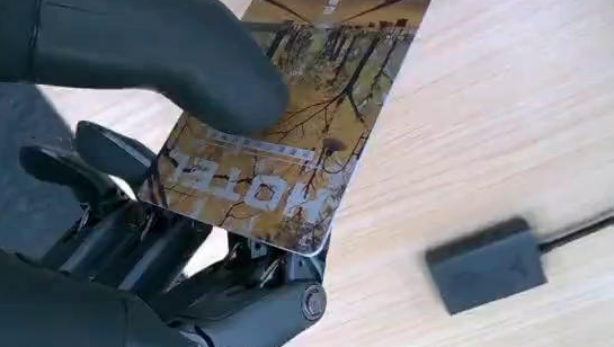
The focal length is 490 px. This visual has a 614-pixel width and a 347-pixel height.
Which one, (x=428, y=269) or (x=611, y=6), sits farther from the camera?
(x=428, y=269)

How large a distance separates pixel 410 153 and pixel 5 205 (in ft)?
3.899

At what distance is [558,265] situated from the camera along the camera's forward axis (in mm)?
354

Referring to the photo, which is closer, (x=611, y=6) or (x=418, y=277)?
(x=611, y=6)

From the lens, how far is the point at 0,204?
1.165 metres

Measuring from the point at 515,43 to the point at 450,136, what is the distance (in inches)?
2.48

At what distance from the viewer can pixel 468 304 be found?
35.1cm

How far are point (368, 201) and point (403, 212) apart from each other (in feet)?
0.085

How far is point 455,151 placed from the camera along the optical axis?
1.022 ft

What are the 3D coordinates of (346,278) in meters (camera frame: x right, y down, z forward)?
(0.028, 0.077, 0.352)

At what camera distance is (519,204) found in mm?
332

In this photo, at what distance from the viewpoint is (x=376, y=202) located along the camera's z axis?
0.325 metres

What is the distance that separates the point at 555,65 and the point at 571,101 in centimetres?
2.6

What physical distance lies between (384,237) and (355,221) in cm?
2.5

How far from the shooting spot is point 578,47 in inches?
11.26

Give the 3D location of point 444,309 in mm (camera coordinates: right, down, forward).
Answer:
(103, 102, 368)

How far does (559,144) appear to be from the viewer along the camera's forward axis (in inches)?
12.35

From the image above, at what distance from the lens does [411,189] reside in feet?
1.058

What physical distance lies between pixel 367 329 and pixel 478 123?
17.7cm

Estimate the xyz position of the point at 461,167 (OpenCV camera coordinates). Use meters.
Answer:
(0.098, -0.004, 0.317)
